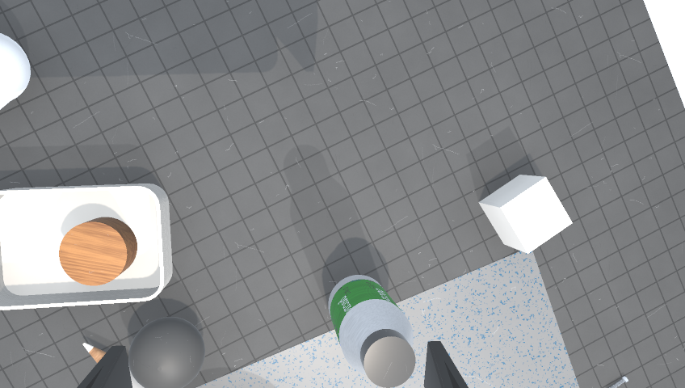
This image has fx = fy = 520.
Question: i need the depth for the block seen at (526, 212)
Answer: 38.1 centimeters

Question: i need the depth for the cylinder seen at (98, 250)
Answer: 35.4 centimeters

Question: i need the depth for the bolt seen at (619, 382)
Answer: 44.4 centimeters

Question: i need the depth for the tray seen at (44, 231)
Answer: 37.5 centimeters

